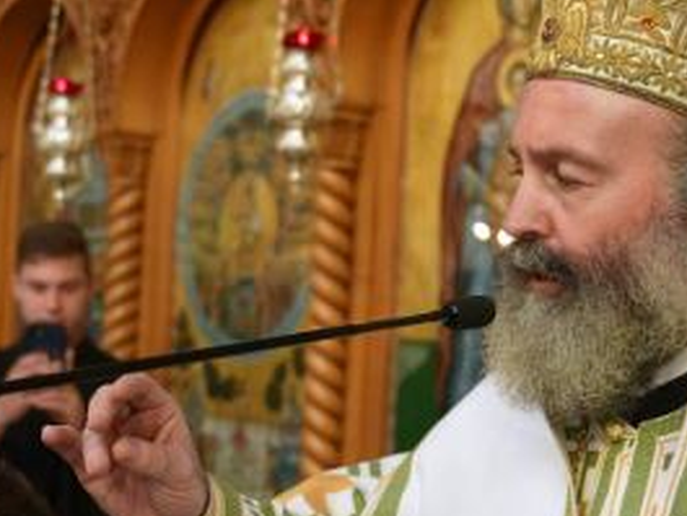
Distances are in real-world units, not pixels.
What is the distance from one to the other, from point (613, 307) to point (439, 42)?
12.8 feet

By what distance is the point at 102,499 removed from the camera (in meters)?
2.07

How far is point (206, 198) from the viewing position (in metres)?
7.45

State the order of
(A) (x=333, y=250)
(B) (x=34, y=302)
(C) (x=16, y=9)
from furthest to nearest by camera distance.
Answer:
(C) (x=16, y=9) > (A) (x=333, y=250) > (B) (x=34, y=302)

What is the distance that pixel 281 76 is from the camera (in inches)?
207

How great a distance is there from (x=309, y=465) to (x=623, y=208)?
13.3 ft

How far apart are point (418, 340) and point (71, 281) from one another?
141cm

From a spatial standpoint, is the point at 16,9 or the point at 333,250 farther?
the point at 16,9

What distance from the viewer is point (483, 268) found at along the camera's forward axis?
5.67 meters

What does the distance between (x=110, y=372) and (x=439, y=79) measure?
15.0 feet

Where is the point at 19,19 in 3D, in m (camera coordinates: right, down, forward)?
(-1.60, -1.17, 8.98)

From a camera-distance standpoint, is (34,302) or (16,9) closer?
(34,302)

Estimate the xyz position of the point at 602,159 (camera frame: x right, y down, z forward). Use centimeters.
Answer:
(33, -12, 226)

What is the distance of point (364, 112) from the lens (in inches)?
241

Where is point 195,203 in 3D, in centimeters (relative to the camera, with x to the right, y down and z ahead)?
(-62, -23, 754)

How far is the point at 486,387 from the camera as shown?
7.95 feet

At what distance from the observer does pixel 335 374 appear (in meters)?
6.09

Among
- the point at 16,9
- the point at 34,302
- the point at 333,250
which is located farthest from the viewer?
the point at 16,9

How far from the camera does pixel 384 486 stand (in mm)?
2419

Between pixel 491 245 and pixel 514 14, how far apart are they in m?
0.75

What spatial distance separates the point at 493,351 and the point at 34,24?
7013mm

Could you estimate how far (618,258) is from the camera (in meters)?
2.22
